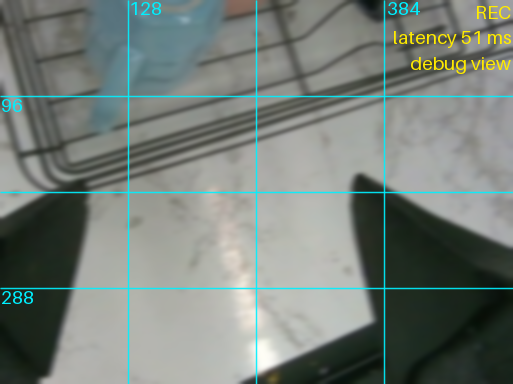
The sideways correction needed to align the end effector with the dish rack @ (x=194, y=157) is 21 millimeters left.
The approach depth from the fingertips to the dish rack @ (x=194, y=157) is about 139 millimeters.
